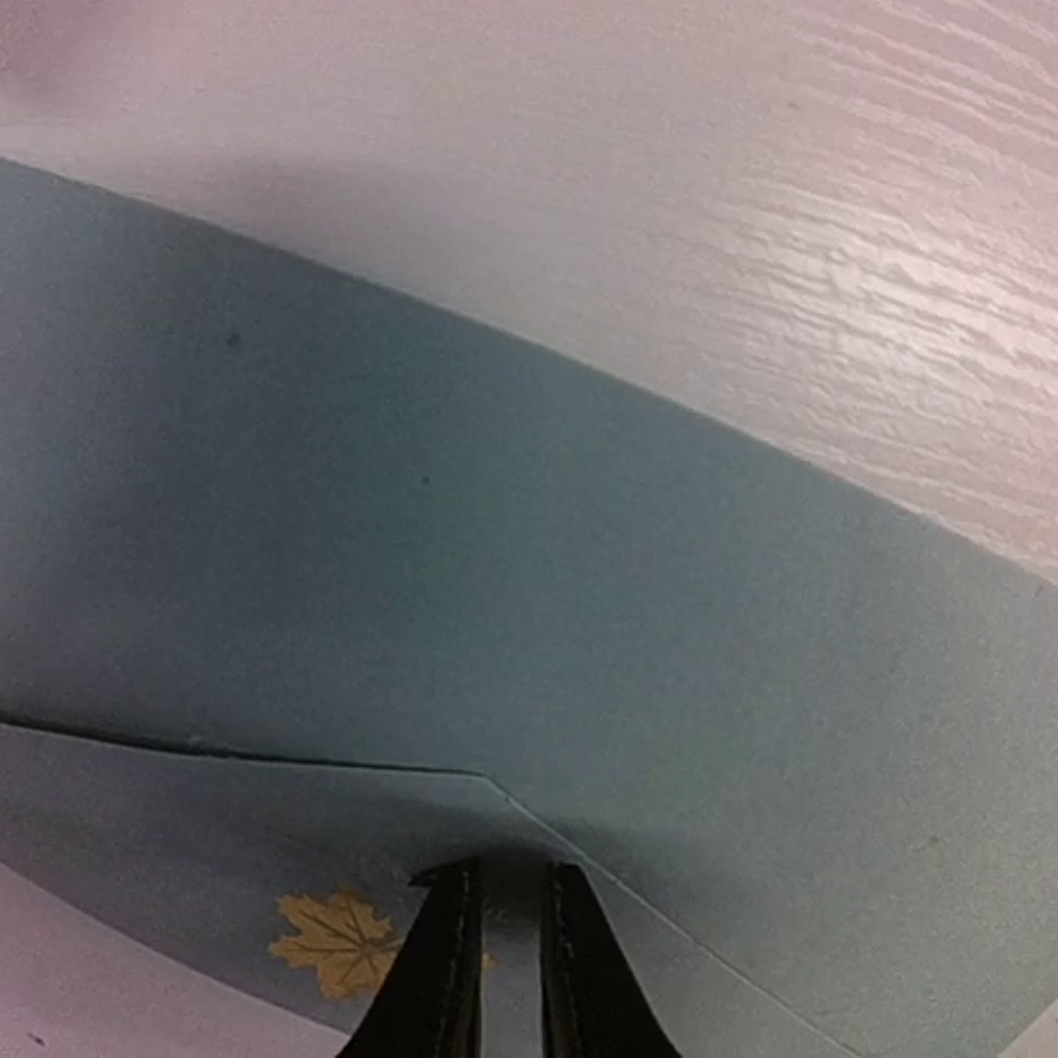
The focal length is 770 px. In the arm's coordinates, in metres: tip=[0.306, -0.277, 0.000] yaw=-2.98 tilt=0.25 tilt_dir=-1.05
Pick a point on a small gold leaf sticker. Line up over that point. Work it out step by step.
Small gold leaf sticker: at (339, 943)
Going straight down, the gripper lands at: (516, 894)
Gap right in the image ≈ -0.025 m
Gap up in the image ≈ -0.013 m
Image right, in the arm's axes = (cos(yaw), sin(yaw)) = (cos(-2.98), sin(-2.98)) = (-0.987, -0.161)
Image up, in the arm's axes = (-sin(yaw), cos(yaw)) = (0.161, -0.987)
Move = gap right × image right + gap up × image up = -0.025 × (-0.987, -0.161) + (-0.013) × (0.161, -0.987) = (0.023, 0.017) m
New position = tip + move = (0.306, -0.277) + (0.023, 0.017) = (0.329, -0.260) m
Length of the move = √(0.023² + 0.017²) = 0.029 m
Already lined up (within 0.02 m)? 0.029 ≥ 0.02, so no
